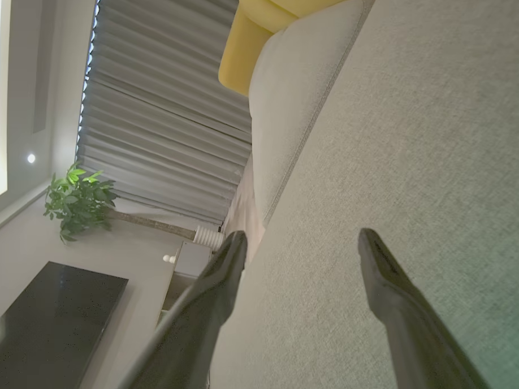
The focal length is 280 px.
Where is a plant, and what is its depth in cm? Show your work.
Position in the image: (76, 203)
Edge pixels: (68, 168), (89, 229)
Apparent size = √((89 - 68)² + (229 - 168)²) = 65 px
Actual size ≈ 71.3 cm
Distance from the camera = focal length × actual size / apparent size = 280 × 71.3 / 65 = 307.1 cm
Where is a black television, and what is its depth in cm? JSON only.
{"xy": [44, 324], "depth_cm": 211.6}
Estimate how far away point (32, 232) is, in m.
2.846
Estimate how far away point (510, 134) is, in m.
0.125
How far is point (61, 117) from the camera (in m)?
3.286
